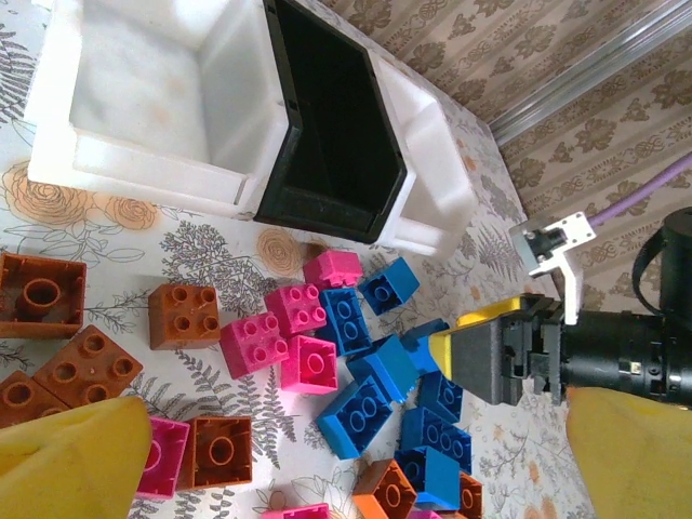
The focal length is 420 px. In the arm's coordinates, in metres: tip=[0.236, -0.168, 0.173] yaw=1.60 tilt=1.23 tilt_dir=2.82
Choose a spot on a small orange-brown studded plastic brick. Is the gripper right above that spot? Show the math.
Small orange-brown studded plastic brick: at (184, 310)
Going straight down, the gripper lands at: (114, 492)
Error right in the image ≈ 0.002 m
Error up in the image ≈ 0.085 m
Image right, in the arm's axes = (cos(yaw), sin(yaw)) = (cos(1.60), sin(1.60)) = (-0.029, 1.000)
Image up, in the arm's axes = (-sin(yaw), cos(yaw)) = (-1.000, -0.029)
Move = error right × image right + error up × image up = 0.002 × (-0.029, 1.000) + 0.085 × (-1.000, -0.029) = (-0.085, 0.000) m
New position = tip + move = (0.236, -0.168) + (-0.085, 0.000) = (0.151, -0.168) m
Distance to move = √((-0.085)² + 0.000²) = 0.085 m
Lined up (within 0.02 m)? 0.085 ≥ 0.02, so no
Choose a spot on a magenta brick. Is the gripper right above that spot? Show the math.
Magenta brick: at (253, 345)
Going straight down, the gripper lands at: (114, 492)
Error right in the image ≈ 0.047 m
Error up in the image ≈ 0.080 m
Image right, in the arm's axes = (cos(yaw), sin(yaw)) = (cos(1.60), sin(1.60)) = (-0.029, 1.000)
Image up, in the arm's axes = (-sin(yaw), cos(yaw)) = (-1.000, -0.029)
Move = error right × image right + error up × image up = 0.047 × (-0.029, 1.000) + 0.080 × (-1.000, -0.029) = (-0.081, 0.045) m
New position = tip + move = (0.236, -0.168) + (-0.081, 0.045) = (0.155, -0.123) m
Distance to move = √((-0.081)² + 0.045²) = 0.093 m
Lined up (within 0.02 m)? 0.093 ≥ 0.02, so no
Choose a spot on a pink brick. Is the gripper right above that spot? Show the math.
Pink brick: at (296, 307)
Going straight down, the gripper lands at: (114, 492)
Error right in the image ≈ 0.074 m
Error up in the image ≈ 0.115 m
Image right, in the arm's axes = (cos(yaw), sin(yaw)) = (cos(1.60), sin(1.60)) = (-0.029, 1.000)
Image up, in the arm's axes = (-sin(yaw), cos(yaw)) = (-1.000, -0.029)
Move = error right × image right + error up × image up = 0.074 × (-0.029, 1.000) + 0.115 × (-1.000, -0.029) = (-0.117, 0.071) m
New position = tip + move = (0.236, -0.168) + (-0.117, 0.071) = (0.119, -0.097) m
Distance to move = √((-0.117)² + 0.071²) = 0.137 m
Lined up (within 0.02 m)? 0.137 ≥ 0.02, so no
